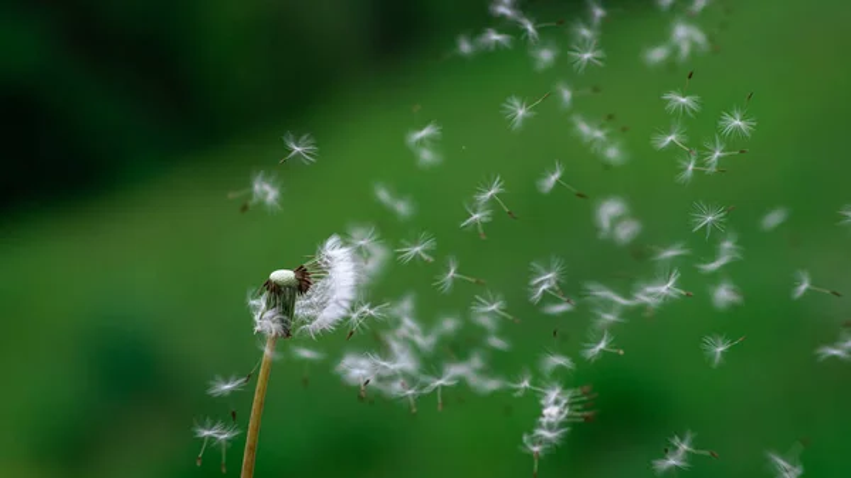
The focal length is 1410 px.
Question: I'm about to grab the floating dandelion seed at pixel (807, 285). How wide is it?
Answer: approximately 7 mm

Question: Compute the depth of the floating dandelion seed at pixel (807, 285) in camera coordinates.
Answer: approximately 347 mm

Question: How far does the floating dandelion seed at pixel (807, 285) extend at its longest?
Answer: approximately 12 mm

